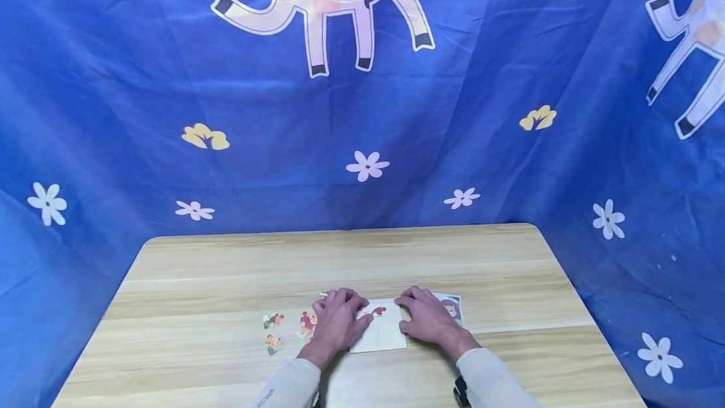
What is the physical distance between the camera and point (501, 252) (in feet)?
2.536

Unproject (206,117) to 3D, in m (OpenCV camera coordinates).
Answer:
(-0.244, -0.152, 0.495)

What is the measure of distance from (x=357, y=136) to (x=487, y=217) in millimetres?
453

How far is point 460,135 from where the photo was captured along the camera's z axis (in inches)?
23.32

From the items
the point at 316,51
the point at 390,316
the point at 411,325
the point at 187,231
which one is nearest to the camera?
the point at 316,51

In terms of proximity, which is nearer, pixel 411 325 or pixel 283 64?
pixel 283 64

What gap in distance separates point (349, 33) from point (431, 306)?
0.526m

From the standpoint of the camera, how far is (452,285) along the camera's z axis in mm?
711

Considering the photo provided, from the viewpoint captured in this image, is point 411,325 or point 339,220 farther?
point 339,220

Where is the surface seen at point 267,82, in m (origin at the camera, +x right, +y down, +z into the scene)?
(-0.140, -0.199, 0.459)

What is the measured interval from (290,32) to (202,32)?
107 mm

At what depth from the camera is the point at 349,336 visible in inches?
22.50

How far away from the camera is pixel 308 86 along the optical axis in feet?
1.571

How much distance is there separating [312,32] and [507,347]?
70.1cm

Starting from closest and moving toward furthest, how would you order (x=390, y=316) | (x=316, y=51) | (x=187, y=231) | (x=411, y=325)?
(x=316, y=51) → (x=411, y=325) → (x=390, y=316) → (x=187, y=231)

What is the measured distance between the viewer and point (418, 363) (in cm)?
59.9

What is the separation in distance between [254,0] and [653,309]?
79.9cm

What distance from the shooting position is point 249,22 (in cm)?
38.3

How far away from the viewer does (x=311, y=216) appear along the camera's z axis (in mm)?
745

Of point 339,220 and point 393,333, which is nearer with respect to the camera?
point 393,333

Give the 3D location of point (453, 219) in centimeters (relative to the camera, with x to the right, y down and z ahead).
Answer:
(23.9, 4.6, 81.0)

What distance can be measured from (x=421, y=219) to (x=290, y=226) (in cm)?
33.3

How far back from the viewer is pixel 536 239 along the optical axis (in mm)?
808
